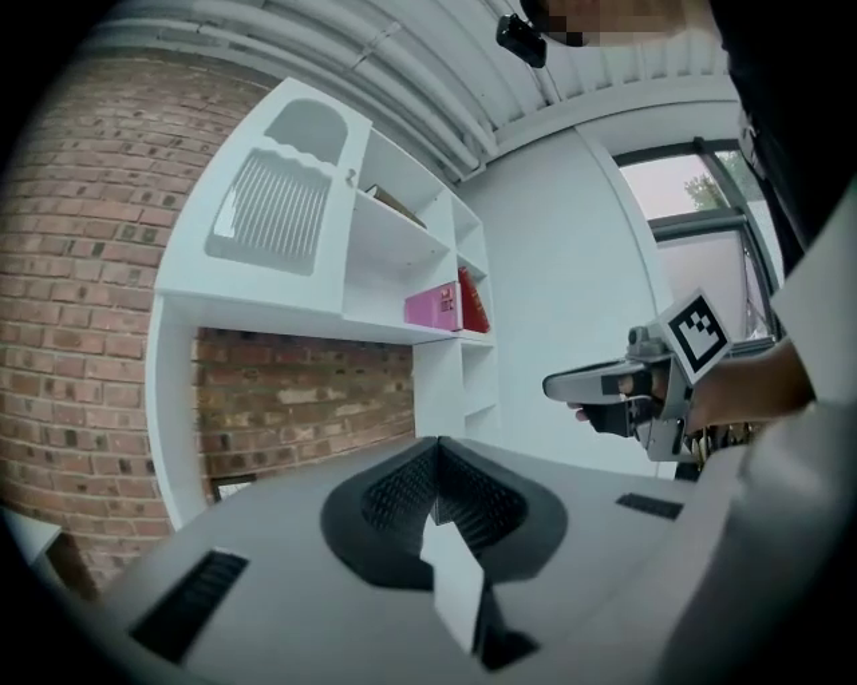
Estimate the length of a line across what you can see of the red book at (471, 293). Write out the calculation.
Physical size ≈ 22.2 cm
Edges: (469, 273), (477, 330)
Size in the image = √((477 - 469)² + (330 - 273)²) = 58 px
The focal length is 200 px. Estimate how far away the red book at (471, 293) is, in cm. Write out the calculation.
Distance from the camera = focal length × physical size / size in the image = 200 × 22.2 / 58 = 76.6 cm
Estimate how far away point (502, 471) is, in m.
0.070
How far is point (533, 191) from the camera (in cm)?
106.1
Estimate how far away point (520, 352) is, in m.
1.092
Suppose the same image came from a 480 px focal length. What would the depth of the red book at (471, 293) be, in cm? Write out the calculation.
Distance from the camera = focal length × physical size / size in the image = 480 × 22.2 / 58 = 183.7 cm
